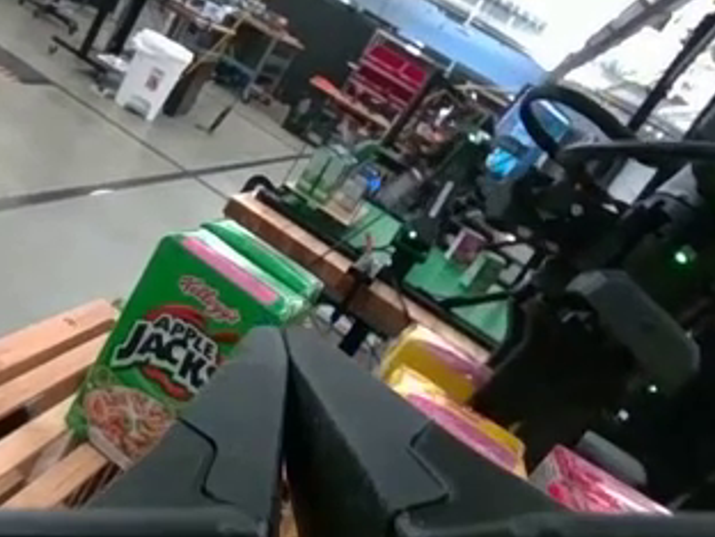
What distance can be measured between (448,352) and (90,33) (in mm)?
5535

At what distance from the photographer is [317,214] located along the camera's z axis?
5.995ft

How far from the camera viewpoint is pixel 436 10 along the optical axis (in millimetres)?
5167

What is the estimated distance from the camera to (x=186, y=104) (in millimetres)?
5410

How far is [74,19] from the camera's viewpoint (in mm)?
5767

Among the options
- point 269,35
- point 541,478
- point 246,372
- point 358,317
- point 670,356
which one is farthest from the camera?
point 269,35

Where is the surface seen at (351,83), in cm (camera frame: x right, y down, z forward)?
(-5.6, -133.4, 539.1)

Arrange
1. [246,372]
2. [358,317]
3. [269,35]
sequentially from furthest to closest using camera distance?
[269,35] → [358,317] → [246,372]

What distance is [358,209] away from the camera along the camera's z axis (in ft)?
6.402

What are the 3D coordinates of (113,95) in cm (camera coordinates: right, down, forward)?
(-177.2, -126.1, 514.7)

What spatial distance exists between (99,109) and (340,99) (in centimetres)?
168.5

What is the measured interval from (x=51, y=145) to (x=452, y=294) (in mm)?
2776

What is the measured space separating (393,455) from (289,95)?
566.4cm

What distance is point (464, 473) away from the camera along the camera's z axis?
6.7cm

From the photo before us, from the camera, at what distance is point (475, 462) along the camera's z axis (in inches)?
2.75

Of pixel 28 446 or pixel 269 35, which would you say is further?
pixel 269 35

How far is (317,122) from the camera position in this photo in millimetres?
5599

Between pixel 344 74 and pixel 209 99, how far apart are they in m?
1.155

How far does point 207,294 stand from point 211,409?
0.287 metres

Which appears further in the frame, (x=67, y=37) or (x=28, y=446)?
(x=67, y=37)

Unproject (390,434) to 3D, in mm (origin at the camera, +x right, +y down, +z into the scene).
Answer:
(3, 16, 74)

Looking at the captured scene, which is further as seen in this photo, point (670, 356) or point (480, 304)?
point (480, 304)

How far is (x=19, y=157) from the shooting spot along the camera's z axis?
3.374 m
